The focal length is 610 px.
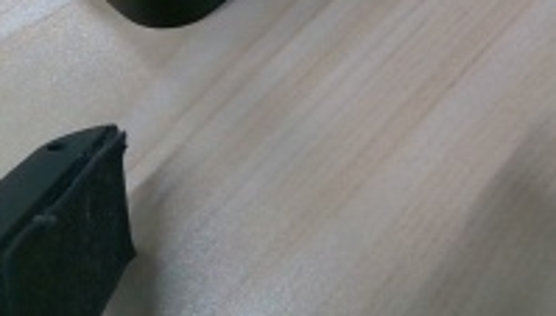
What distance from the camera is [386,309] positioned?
99 mm

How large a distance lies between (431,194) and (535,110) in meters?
0.028

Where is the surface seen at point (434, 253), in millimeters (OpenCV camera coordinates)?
(27, 16, 103)

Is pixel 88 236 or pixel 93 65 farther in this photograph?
pixel 93 65

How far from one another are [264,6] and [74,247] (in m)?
0.069

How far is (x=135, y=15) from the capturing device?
0.122 m

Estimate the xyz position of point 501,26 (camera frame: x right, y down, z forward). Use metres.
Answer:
(0.046, -0.027, 0.122)

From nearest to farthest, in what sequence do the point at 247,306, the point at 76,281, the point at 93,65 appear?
the point at 76,281, the point at 247,306, the point at 93,65

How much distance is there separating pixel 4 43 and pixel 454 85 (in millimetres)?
90

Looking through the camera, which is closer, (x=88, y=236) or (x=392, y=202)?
(x=88, y=236)

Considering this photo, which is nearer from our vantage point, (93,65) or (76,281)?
(76,281)

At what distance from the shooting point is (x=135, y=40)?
12.3 cm

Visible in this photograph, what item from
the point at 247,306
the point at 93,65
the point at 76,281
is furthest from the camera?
the point at 93,65

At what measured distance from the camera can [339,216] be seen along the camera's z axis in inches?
4.17

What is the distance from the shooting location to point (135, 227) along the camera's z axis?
0.106 meters

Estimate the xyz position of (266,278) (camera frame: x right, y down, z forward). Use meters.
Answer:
(-0.002, 0.020, 0.102)

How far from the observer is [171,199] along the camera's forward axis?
10.8 cm

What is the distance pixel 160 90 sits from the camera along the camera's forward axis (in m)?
0.118

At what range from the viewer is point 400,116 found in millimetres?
114

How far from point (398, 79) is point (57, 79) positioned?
0.218 ft

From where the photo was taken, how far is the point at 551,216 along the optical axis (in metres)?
0.105

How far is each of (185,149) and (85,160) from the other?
1.27 inches

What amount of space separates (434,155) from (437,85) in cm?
1.5
